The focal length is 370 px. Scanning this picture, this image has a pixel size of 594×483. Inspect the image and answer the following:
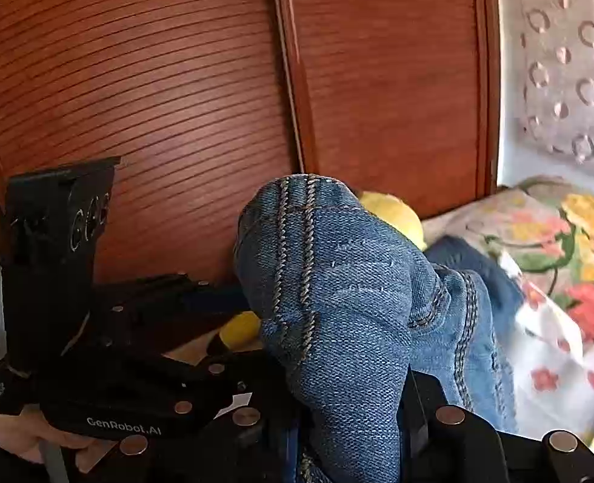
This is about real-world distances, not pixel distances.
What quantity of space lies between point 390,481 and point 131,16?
73.1 cm

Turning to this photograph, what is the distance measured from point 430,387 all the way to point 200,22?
0.72m

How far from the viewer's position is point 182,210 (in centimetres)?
73.1

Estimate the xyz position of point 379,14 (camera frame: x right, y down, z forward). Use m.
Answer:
(0.177, -0.533, 0.776)

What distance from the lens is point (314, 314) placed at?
88mm

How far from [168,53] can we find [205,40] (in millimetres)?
73

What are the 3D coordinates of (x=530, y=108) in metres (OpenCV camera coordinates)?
(1.294, -0.773, 1.803)

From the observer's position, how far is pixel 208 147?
2.352 feet

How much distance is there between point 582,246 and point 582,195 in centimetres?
36.0

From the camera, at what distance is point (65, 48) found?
0.52 meters

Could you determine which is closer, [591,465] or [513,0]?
[591,465]

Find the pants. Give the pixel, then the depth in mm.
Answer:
(343,298), 90 mm

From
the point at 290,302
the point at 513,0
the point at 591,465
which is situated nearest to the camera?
the point at 591,465

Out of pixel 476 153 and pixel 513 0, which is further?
pixel 513 0

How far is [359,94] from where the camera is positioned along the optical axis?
834 millimetres

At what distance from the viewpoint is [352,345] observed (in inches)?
3.29

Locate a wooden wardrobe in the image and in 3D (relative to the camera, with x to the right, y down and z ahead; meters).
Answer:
(137, 49), at (-0.289, -0.338, 0.584)

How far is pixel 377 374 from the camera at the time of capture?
3.21 inches

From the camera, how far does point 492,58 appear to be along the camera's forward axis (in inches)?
40.37
